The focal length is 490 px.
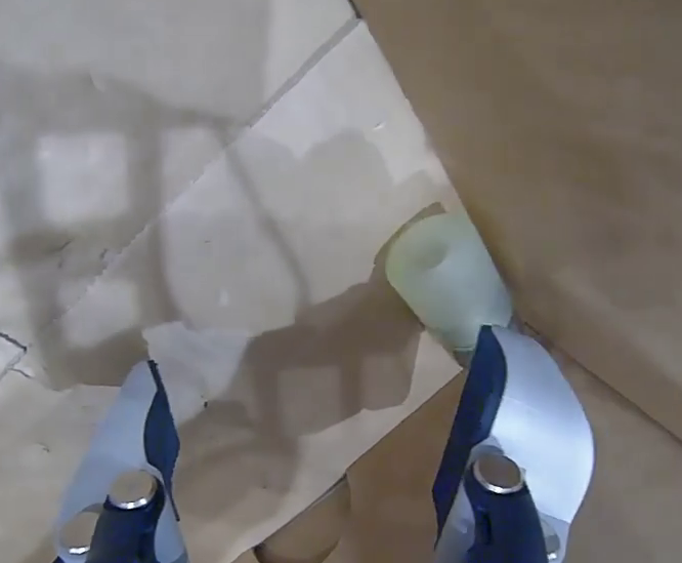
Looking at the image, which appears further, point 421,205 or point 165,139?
point 421,205

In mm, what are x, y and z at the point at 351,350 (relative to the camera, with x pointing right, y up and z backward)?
(0, -23, -153)

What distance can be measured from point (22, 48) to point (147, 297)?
0.184 ft

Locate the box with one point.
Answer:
(677, 86)

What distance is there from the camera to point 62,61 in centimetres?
9.7

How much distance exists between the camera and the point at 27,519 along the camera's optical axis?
134 mm

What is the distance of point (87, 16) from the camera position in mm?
96

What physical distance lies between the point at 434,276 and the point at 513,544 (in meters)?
0.069

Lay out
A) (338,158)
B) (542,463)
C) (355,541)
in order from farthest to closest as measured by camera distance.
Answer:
(355,541)
(338,158)
(542,463)

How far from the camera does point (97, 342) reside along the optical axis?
122mm

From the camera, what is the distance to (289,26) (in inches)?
4.34

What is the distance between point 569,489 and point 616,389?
55mm

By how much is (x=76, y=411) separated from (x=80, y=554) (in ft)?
0.209

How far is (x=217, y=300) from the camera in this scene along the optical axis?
12.9cm

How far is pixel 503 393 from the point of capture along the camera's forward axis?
0.096 metres

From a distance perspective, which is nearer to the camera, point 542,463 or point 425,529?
point 542,463

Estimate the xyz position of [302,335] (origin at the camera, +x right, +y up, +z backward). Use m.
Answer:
(-0.014, -0.017, -0.144)

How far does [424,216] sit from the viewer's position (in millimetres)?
141

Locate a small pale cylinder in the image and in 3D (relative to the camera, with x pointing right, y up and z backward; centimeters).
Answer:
[438, 271], at (2.2, 0.1, -12.6)
